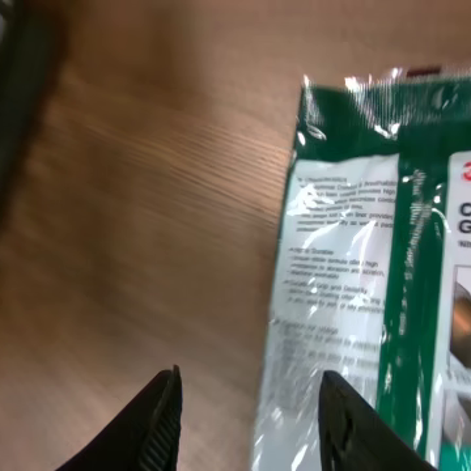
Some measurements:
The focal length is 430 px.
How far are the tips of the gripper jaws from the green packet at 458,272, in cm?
Around 11.5 cm.

